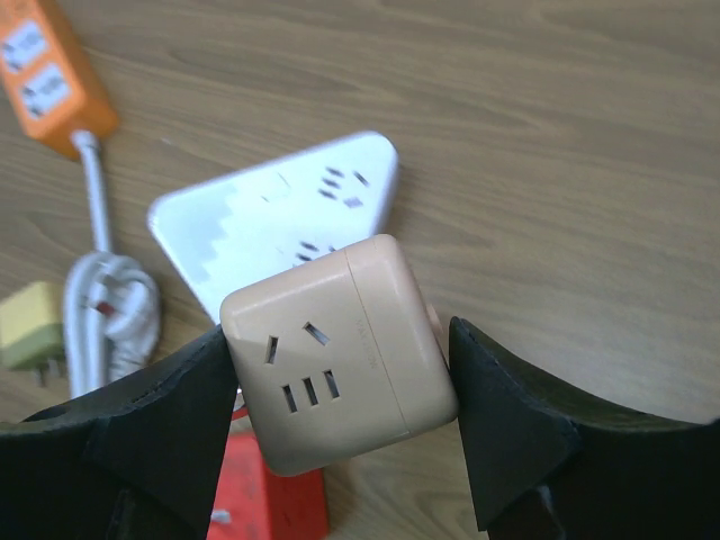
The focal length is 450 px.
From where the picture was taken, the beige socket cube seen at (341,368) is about 12.3 cm away.
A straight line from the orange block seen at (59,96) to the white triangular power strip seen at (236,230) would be 18.5 cm long.
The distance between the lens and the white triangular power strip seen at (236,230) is 22.8 cm.
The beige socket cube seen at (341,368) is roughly 5.7 cm across.
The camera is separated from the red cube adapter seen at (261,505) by 17.6 cm.
